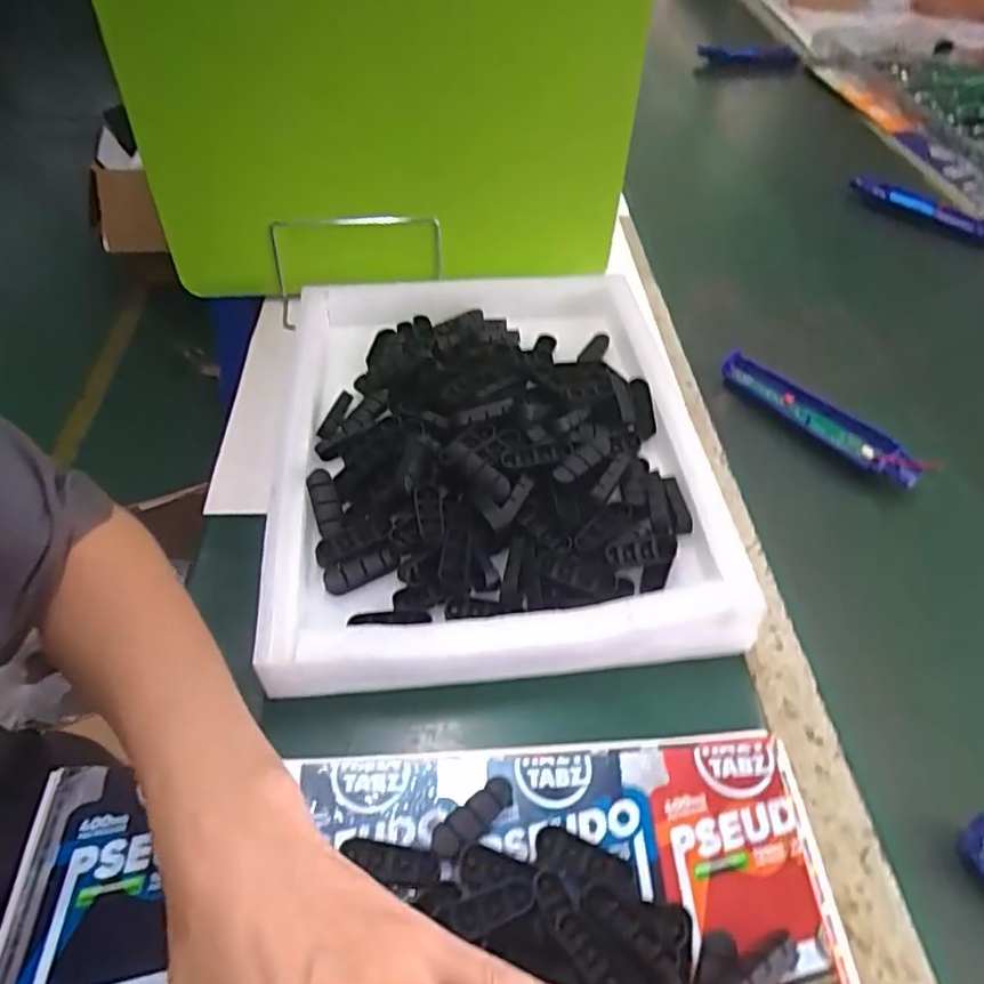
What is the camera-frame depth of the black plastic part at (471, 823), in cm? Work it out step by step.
Opposite edges: (433, 853), (511, 787)
Physical size parallel to the image plane ≈ 5.1 cm
Size in pixels = √((511 − 433)² + (853 − 787)²) = 102 px
Focal length ≈ 690 px
Distance = focal length × physical size ÷ size in pixels = 690 × 5.1 ÷ 102 = 34.5 cm
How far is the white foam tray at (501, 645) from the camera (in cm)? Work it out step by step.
Opposite edges: (258, 589), (762, 593)
Physical size parallel to the image plane ≈ 36.0 cm
Size in pixels = √((762 − 258)² + (593 − 589)²) = 504 px
Distance = focal length × physical size ÷ size in pixels = 690 × 36.0 ÷ 504 = 49.3 cm
